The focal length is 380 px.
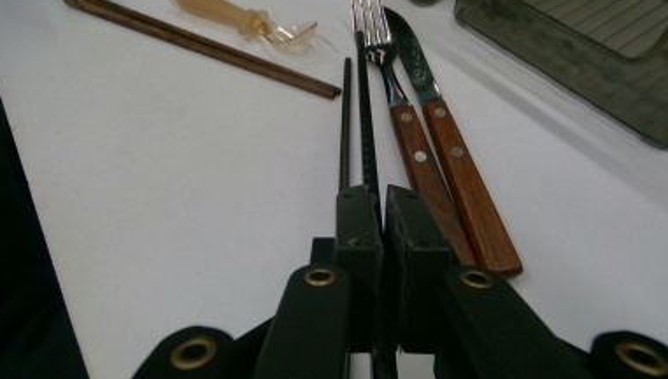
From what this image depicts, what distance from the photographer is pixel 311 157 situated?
0.649 feet

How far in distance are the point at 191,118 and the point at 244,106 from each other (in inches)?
1.22

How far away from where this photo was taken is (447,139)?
18.5 centimetres

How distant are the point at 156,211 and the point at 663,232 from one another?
227 mm

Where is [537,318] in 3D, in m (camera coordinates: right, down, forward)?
(0.032, 0.020, 0.059)

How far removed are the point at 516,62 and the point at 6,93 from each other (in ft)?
1.068

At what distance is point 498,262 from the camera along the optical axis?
148 millimetres

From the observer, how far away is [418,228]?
7.9 cm

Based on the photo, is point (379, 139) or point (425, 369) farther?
point (379, 139)

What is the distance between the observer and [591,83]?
0.194m

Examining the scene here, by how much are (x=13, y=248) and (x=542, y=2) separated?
16.13 inches

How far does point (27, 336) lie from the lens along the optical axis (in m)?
0.253

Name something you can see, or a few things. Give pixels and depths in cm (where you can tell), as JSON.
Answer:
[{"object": "fork", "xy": [370, 21], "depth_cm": 25.5}, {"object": "black chopstick", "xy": [367, 127]}]

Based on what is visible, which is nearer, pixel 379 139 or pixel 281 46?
pixel 379 139

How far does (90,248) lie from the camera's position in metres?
0.178

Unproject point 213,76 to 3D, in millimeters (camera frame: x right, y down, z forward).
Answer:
(-77, -72, 242)

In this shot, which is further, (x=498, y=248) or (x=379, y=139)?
(x=379, y=139)

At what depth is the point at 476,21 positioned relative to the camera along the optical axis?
236 mm
